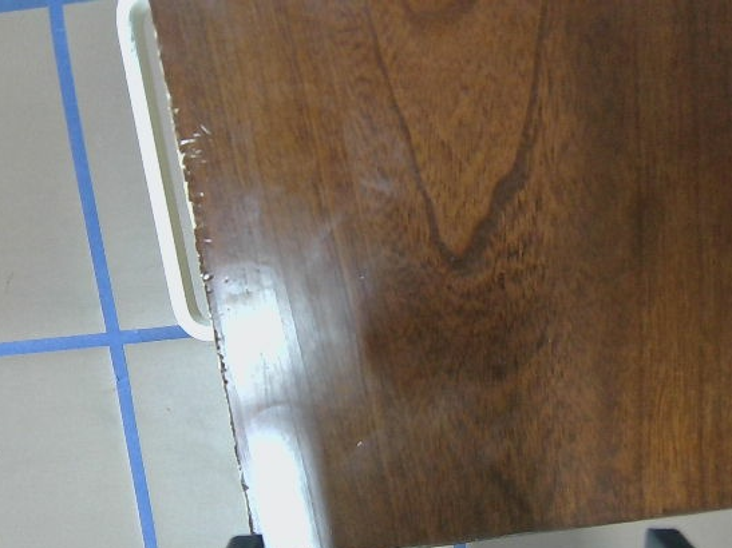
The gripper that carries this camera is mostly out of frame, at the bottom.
| Wrist image vertical direction from the gripper axis for the white handle at pixel (x=177, y=280) | Up |
| left/right shift for the white handle at pixel (x=177, y=280) | Left 12.2 cm |
| forward fingertip travel left to the white handle at pixel (x=177, y=280) | 14.5 cm |
